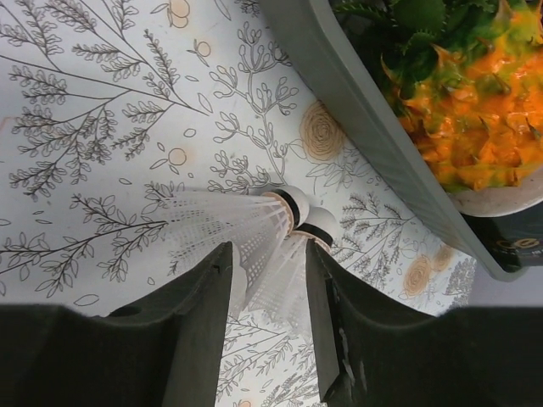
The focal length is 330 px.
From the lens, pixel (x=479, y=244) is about 23 centimetres away.
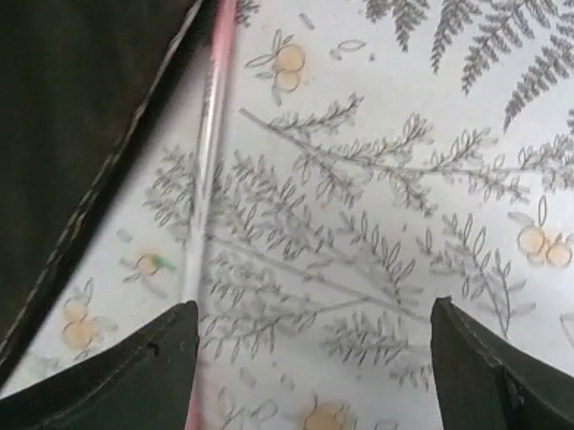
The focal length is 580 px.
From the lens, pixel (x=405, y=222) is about 20 centimetres away.
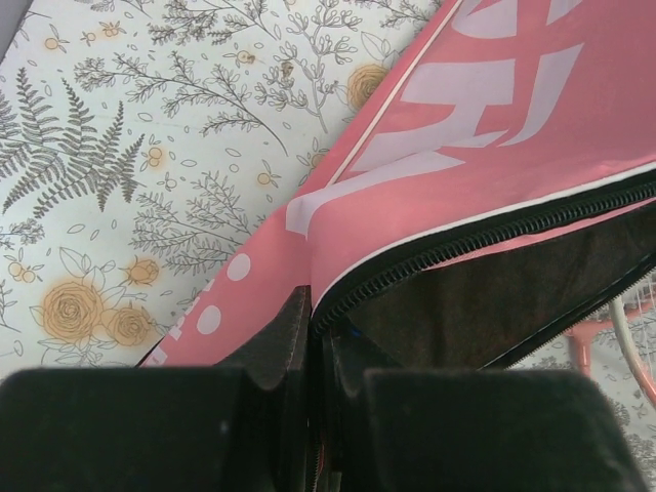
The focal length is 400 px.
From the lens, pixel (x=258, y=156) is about 29 centimetres away.
